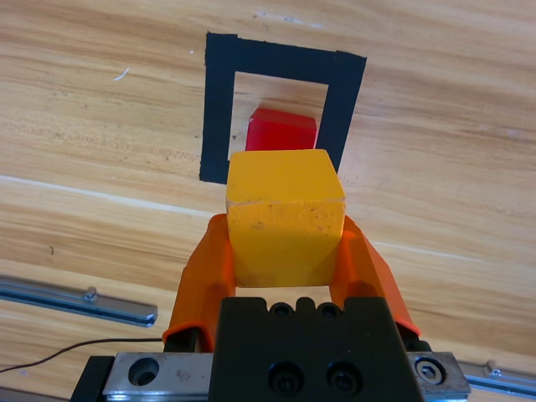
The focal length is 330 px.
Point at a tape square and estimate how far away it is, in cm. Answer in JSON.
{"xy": [216, 108], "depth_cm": 22.9}
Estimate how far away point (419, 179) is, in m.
0.236
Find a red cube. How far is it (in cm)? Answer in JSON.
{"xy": [280, 131], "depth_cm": 19.0}
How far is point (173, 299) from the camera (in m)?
0.314
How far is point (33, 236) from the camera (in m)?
0.298
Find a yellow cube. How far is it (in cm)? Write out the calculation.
Position in the image: (284, 216)
Opposite edges: (227, 217), (344, 214)
Size in pixels = sqrt((344 - 227)^2 + (217 - 214)^2) = 117 px
Actual size ≈ 3.9 cm
Distance = focal length * actual size / size in pixels = 330 * 3.9 / 117 = 11.0 cm
